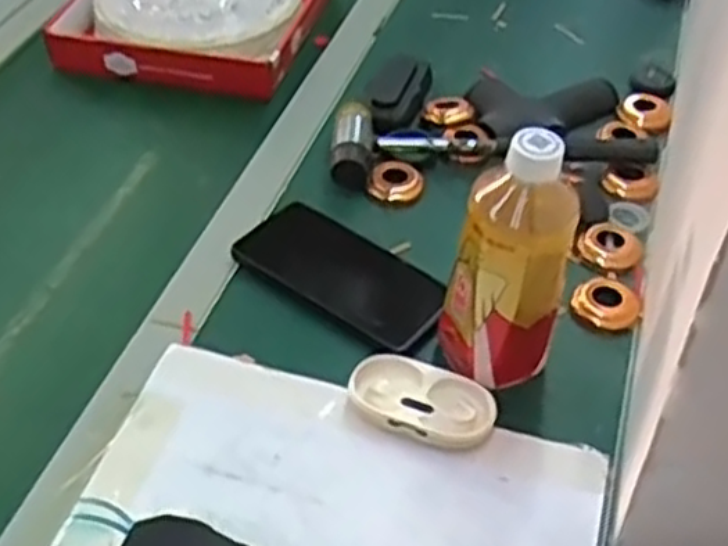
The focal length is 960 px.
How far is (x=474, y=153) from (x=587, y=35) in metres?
0.26

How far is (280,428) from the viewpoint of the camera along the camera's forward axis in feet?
2.04

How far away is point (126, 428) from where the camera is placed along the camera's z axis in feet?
2.03

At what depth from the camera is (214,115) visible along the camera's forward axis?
90.6 centimetres

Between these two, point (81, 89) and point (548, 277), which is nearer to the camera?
point (548, 277)

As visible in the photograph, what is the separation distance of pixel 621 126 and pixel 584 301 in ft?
0.77

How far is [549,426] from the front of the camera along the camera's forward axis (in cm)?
63.9

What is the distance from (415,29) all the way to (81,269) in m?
0.46

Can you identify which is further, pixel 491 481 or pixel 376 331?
pixel 376 331

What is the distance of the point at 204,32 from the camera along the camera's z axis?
929 mm

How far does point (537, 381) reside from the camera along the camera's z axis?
25.85 inches

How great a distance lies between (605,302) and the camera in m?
0.70

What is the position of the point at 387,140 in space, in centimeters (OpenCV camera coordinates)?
(2.0, -11.3, 81.6)

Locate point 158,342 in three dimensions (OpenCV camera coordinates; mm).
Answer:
(-146, 50, 677)

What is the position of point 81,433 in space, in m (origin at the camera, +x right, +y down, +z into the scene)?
(-0.186, 0.105, 0.624)

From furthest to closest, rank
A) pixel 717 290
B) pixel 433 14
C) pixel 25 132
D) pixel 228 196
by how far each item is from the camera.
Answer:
pixel 433 14 → pixel 25 132 → pixel 228 196 → pixel 717 290

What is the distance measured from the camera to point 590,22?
100.3 cm

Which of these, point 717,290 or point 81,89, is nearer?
point 717,290

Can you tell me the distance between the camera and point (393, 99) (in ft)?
2.85

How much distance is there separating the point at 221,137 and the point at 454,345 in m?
0.34

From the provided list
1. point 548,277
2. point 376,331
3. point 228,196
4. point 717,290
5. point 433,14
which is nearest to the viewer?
point 717,290

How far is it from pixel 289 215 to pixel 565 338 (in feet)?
0.78

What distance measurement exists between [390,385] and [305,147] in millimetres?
257
